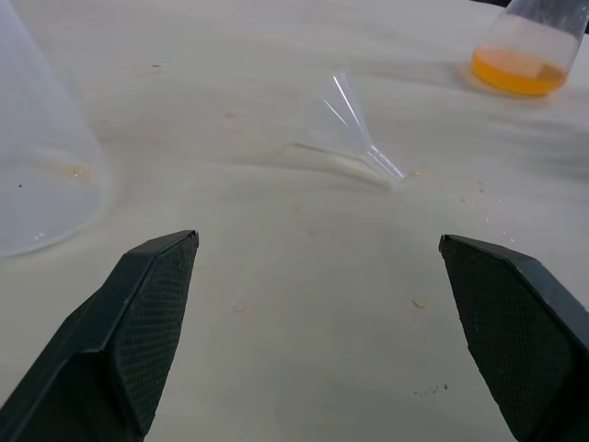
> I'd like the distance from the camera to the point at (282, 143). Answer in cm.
Relative to the camera, the point at (282, 143) sits at a depth of 23.7 cm.
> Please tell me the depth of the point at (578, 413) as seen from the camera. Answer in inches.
Along the camera's viewing axis, the point at (578, 413) is 2.2 in out.
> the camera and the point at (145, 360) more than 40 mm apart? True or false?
true
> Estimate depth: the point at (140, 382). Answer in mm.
From the lens, the point at (140, 382) is about 64 mm away.
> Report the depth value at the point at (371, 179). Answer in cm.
Relative to the camera, the point at (371, 179) sits at a depth of 22.1 cm.
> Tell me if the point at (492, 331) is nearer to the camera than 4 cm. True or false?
false
